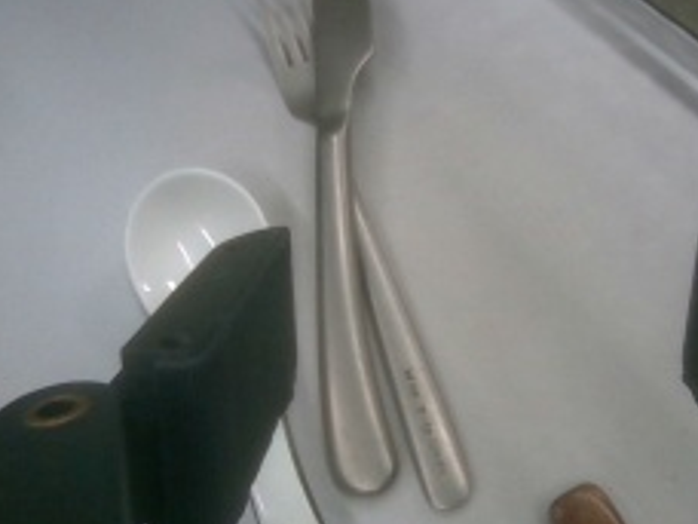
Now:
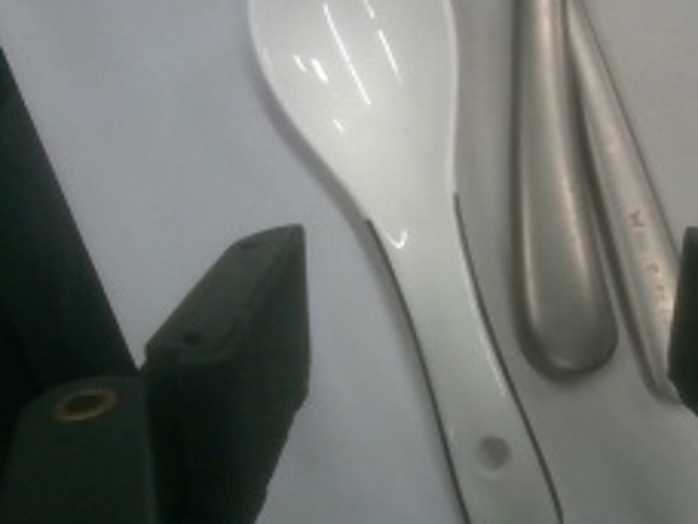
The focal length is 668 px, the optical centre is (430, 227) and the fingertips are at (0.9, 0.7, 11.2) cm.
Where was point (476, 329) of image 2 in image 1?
[289, 469]
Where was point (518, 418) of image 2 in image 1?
out of view
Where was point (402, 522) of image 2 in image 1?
out of view
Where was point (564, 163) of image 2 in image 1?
[356, 335]
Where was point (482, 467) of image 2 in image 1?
out of view
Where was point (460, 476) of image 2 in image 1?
out of view
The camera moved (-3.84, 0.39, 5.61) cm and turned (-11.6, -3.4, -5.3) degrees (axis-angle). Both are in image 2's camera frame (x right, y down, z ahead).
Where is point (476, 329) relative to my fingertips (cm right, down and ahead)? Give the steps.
Same point in image 1: (289, 469)
Lens distortion: small
With the camera's turn undone = (289, 469) rotated by (11.6, 3.4, 5.3) degrees = (321, 312)
Shift in x = 321 − 476 = -155 px
Pixels from centre = 321 − 430 = -109 px
Depth = (focal length × move right − pixels from centre × move ahead) / shift = (668 × (-3.84) − (-109) × 5.61) / (-155) = (-2565.12 − (-611.49)) / (-155) = -1953.63 / (-155) = 12.6 cm
Right of the camera = (x − centre x) × depth / focal length = (476 − 430) × 12.6 / 668 = 0.9 cm
Down from the camera = (y − centre y) × depth / focal length = (329 − 227) × 12.6 / 668 = 1.9 cm
From the fingertips = (right, down, depth) − fingertips = (0.9, 1.9, 12.6) − (0.9, 0.7, 11.2) = (0.0, 1.2, 1.4) cm
Between the fingers? maybe
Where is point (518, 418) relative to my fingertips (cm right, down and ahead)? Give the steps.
Same point in image 1: out of view, so can't triangulate
Estimated depth ≈ 12.2 cm
Right of the camera = (x − centre x) × depth / focal length = (518 − 430) × 12.2 / 668 = 1.6 cm
Down from the camera = (y − centre y) × depth / focal length = (418 − 227) × 12.2 / 668 = 3.5 cm
From the fingertips = (right, down, depth) − fingertips = (1.6, 3.5, 12.2) − (0.9, 0.7, 11.2) = (0.7, 2.8, 1.0) cm
Between the fingers? no
